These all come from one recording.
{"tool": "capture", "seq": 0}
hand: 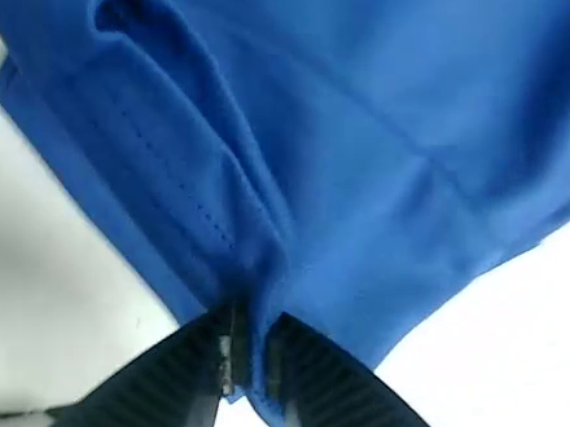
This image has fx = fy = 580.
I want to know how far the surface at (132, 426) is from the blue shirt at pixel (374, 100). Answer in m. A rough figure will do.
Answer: 0.09 metres
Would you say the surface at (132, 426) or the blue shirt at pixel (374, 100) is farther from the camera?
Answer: the blue shirt at pixel (374, 100)
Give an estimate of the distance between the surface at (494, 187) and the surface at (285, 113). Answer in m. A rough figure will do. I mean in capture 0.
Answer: 0.06 metres
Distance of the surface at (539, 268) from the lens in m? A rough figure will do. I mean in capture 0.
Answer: 0.16 metres
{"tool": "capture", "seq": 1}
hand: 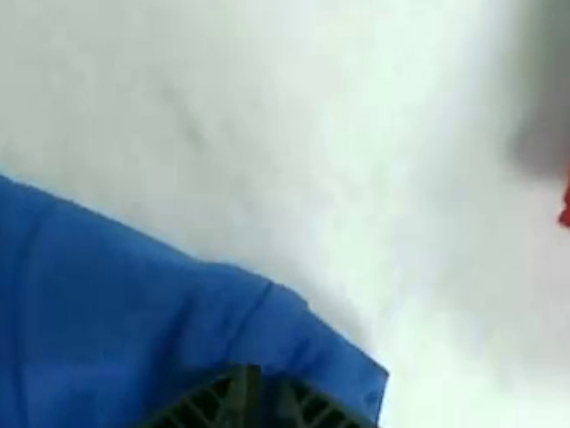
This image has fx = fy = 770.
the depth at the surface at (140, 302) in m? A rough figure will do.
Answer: 0.13 metres
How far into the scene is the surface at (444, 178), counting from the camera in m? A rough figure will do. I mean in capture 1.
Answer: 0.13 metres
